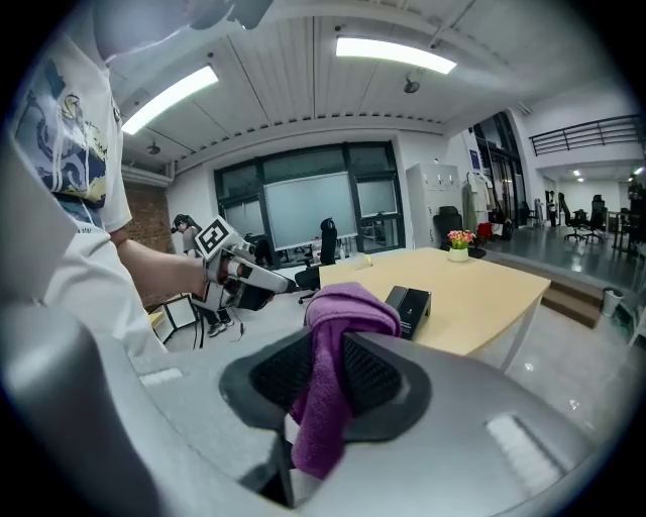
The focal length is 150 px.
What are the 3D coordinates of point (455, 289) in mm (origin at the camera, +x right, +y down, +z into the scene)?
(510, 135, 512)

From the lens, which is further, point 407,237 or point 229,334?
point 407,237

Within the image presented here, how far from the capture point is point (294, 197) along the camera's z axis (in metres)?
2.566

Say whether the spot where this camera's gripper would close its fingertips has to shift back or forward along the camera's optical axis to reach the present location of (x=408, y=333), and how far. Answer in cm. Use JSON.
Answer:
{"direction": "forward", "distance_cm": 20.7}

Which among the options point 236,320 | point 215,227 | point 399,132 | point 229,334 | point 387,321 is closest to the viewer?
point 387,321

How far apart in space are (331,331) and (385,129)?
3.162 metres

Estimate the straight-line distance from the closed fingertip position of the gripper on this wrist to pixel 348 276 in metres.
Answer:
0.787

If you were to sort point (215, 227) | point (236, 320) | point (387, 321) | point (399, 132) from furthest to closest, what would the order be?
point (399, 132)
point (236, 320)
point (215, 227)
point (387, 321)

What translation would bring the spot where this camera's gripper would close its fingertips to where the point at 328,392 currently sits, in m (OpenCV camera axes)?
(0.007, 0.042, -0.020)

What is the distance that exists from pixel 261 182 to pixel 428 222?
9.209ft

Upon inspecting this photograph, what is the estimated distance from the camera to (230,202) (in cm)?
245.6

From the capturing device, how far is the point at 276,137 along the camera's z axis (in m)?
2.006

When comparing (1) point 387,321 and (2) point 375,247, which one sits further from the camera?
(2) point 375,247

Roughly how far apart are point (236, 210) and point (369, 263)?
2.641 meters

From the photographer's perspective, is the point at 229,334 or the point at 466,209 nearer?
the point at 229,334

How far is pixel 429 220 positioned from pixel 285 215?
234.3 centimetres

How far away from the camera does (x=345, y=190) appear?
8.586 ft

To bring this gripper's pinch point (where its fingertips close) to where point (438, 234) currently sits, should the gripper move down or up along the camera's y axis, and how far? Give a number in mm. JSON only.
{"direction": "up", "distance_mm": 378}

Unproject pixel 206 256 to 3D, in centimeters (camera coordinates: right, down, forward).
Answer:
(-19.3, 0.2, 20.5)

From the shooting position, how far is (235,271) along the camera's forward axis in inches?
8.32

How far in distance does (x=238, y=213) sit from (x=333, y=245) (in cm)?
194.8

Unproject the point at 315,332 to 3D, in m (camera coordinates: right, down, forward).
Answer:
(-0.009, 0.051, 0.096)

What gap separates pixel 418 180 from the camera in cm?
201.3

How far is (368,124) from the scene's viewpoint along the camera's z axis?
2.041 meters

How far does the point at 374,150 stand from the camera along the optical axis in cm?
254.2

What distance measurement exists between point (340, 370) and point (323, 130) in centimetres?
286.8

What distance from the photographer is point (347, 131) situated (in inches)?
82.99
